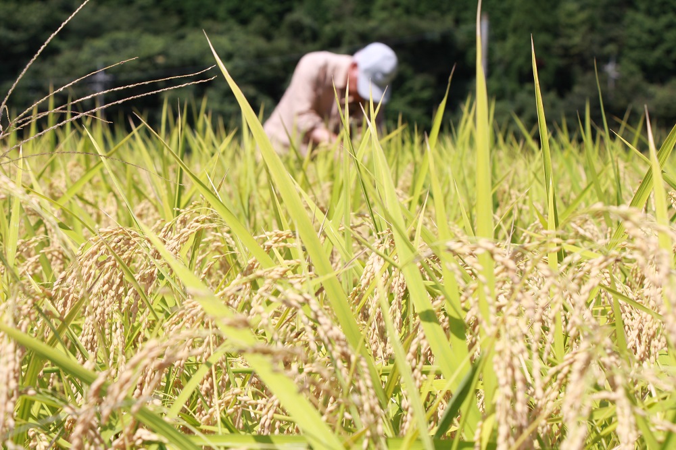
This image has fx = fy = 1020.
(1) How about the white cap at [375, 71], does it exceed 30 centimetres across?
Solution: nope
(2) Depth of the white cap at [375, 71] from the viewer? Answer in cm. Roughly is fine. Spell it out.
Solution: four hundred twenty-two centimetres
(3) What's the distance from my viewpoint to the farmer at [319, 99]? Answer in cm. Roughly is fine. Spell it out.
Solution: four hundred eleven centimetres
